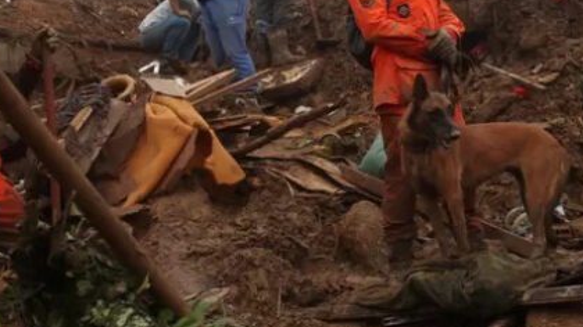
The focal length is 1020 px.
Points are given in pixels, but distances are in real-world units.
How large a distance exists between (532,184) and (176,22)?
7.04 metres

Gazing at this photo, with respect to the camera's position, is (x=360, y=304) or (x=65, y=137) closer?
(x=360, y=304)

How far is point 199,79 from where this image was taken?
1023cm

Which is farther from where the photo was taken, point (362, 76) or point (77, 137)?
point (362, 76)

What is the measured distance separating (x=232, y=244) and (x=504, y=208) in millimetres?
2286

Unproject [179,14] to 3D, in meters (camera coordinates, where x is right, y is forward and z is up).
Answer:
(-1.31, 12.02, 1.75)

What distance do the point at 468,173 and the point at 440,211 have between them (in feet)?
0.87

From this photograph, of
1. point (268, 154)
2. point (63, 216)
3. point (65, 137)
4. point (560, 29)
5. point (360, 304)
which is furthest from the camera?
point (560, 29)

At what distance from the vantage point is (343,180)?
7.48m

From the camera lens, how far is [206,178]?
7259mm

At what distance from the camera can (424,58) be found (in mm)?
5705

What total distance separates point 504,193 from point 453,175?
8.53 feet

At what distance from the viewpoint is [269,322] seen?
5.77 meters

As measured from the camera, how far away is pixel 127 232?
121 inches

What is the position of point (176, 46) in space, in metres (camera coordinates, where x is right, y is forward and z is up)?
(-1.34, 12.04, 1.38)

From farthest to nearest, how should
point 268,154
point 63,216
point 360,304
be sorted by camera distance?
point 268,154, point 360,304, point 63,216

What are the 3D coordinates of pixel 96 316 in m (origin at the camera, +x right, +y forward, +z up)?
(-0.59, 3.14, -0.46)

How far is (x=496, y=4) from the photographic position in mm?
11284

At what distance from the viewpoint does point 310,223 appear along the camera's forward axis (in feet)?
23.3

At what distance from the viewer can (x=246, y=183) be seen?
7477 millimetres

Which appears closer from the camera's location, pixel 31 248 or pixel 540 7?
pixel 31 248

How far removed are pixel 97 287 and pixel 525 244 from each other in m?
3.54

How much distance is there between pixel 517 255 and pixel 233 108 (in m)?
3.60
